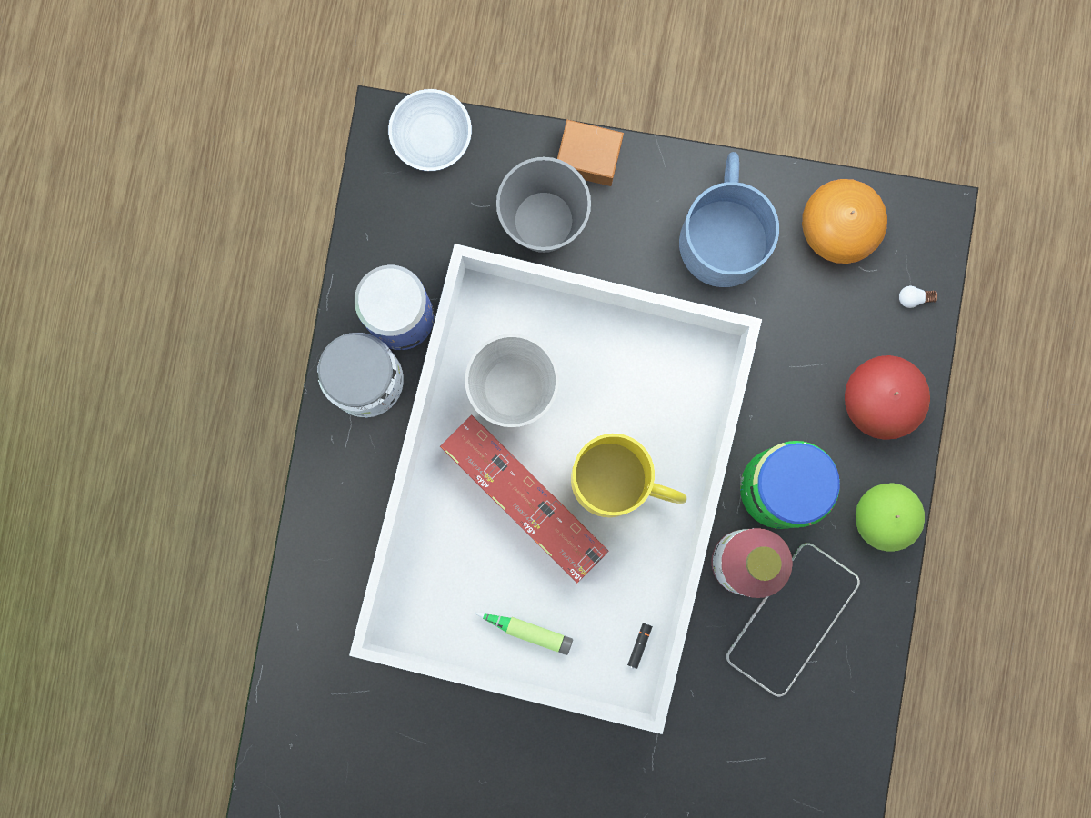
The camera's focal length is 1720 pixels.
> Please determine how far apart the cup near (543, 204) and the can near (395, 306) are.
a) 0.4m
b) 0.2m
b
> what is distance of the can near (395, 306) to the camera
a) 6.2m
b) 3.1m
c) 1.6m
c
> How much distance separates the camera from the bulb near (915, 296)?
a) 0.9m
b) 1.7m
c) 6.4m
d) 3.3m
b
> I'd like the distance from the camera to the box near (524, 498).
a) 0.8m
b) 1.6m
b
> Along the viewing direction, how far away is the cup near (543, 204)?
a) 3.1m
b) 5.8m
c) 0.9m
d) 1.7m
d
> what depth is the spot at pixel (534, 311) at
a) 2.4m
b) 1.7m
b
